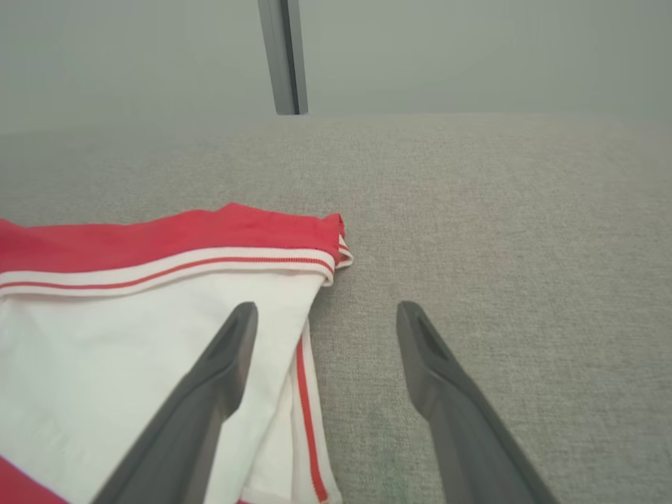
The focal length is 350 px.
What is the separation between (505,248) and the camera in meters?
0.21

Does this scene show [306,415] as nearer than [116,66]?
Yes

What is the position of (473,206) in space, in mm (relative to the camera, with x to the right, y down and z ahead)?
(92, -30, 238)

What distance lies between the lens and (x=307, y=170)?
276mm

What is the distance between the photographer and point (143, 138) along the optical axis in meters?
0.34

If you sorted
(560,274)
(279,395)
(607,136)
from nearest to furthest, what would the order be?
(279,395), (560,274), (607,136)

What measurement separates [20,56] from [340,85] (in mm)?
631

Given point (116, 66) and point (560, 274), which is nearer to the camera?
point (560, 274)

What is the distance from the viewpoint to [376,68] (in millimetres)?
642

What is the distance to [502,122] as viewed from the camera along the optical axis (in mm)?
353

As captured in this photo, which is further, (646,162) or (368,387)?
(646,162)

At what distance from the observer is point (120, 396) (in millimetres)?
130

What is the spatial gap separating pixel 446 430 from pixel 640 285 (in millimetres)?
184

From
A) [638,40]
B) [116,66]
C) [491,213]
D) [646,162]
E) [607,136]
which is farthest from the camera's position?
[116,66]

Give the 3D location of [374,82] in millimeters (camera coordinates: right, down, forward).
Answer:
(69, -308, 657)

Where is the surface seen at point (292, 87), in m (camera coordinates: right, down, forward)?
(-0.084, -0.317, 0.690)

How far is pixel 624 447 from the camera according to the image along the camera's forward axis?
0.13 metres

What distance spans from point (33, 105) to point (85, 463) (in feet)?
2.99

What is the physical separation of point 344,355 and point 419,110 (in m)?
0.62

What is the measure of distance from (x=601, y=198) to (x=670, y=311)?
0.10 meters

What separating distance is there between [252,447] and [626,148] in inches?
14.67

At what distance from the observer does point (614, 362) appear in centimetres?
15.6

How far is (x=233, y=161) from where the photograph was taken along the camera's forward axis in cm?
29.0
